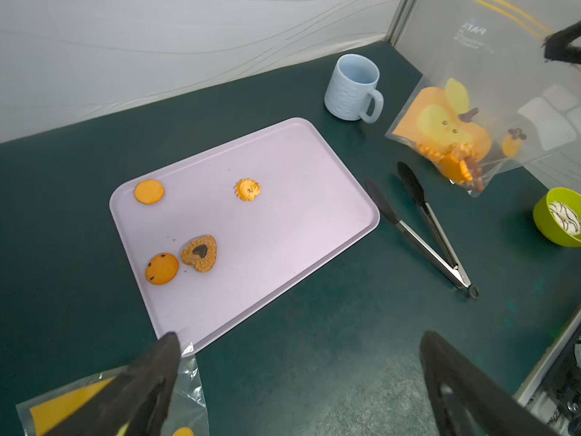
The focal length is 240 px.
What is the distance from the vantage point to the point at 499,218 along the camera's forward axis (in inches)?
18.40

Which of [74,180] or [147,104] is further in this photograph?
[147,104]

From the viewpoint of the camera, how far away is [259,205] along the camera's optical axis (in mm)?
419

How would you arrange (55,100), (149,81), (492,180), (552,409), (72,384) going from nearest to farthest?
(72,384), (552,409), (55,100), (149,81), (492,180)

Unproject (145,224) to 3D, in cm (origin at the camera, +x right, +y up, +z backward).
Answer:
(-22.1, -0.9, -38.4)

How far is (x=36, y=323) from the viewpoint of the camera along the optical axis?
0.318 m

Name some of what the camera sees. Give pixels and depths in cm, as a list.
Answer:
- brown heart (200,253): 36.8 cm
- plain orange round (148,192): 40.0 cm
- lilac tray (295,211): 42.1 cm
- chip-dotted round (161,268): 35.5 cm
- pale blue mug (355,89): 47.3 cm
- flower (247,190): 42.4 cm

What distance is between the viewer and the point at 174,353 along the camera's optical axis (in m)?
0.096

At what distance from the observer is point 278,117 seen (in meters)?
0.515

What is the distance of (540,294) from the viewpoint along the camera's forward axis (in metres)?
0.408

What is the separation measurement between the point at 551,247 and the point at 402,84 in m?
0.464

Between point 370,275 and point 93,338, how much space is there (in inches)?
15.10

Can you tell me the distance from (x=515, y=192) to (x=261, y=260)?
1.803 ft

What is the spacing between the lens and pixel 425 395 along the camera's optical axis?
33.0 centimetres

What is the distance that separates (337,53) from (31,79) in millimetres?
620

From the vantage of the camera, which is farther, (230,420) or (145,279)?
(145,279)

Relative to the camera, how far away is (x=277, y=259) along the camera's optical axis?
1.256 ft

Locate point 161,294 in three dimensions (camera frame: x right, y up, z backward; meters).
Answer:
(-0.175, -0.097, -0.345)
